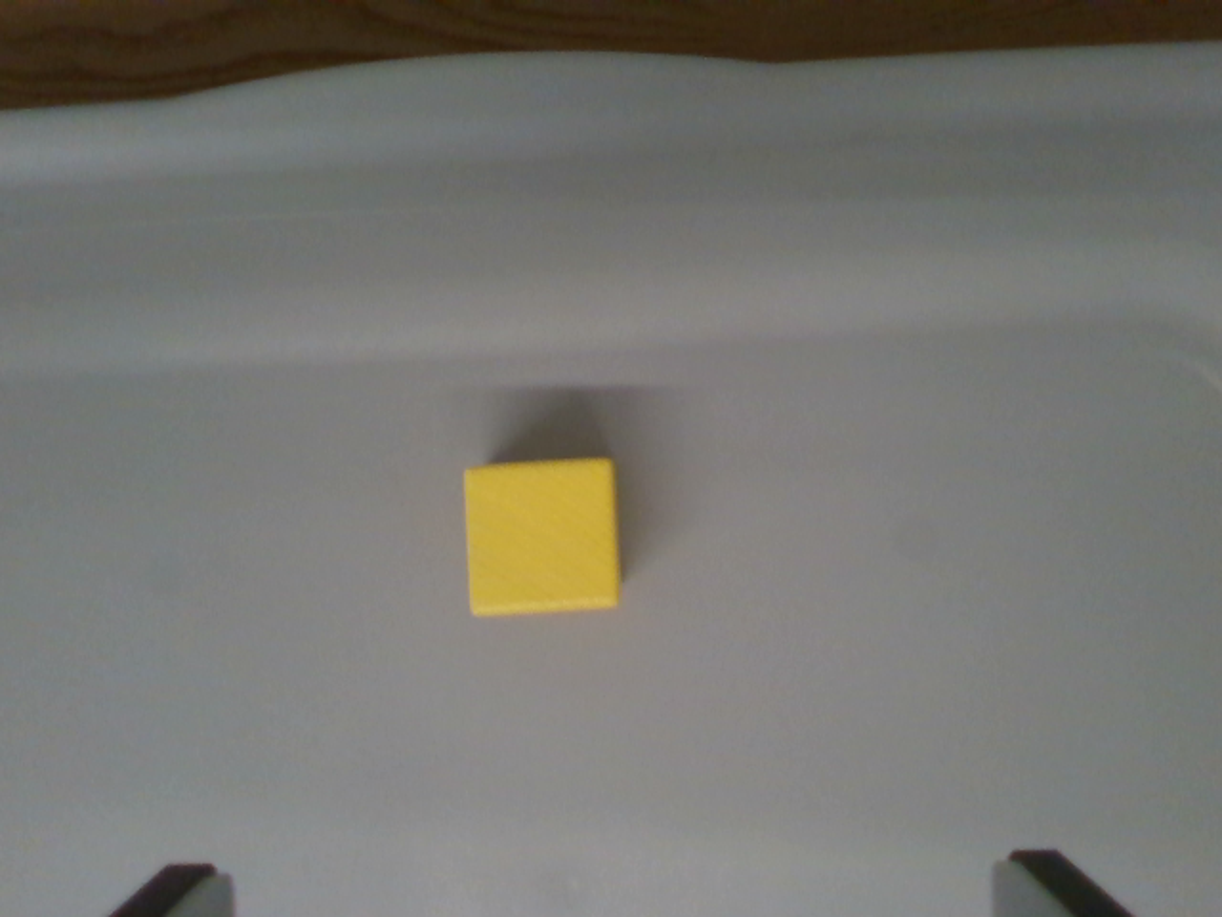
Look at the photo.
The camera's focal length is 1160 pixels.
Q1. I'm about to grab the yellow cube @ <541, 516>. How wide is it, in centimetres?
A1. 4.3 cm

